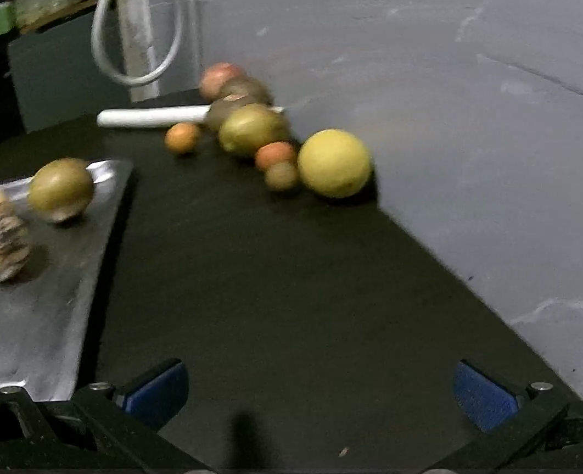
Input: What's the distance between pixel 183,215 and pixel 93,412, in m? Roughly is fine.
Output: Somewhere around 0.26 m.
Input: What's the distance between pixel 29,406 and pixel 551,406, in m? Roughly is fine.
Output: Somewhere around 0.11 m.
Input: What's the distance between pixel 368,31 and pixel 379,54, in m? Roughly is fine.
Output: Somewhere around 0.02 m.
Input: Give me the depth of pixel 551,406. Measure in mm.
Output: Its depth is about 71 mm.
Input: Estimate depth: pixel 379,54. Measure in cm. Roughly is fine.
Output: The camera is 27 cm from pixel 379,54.
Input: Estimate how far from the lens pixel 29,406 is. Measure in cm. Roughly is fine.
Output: The camera is 7 cm from pixel 29,406.
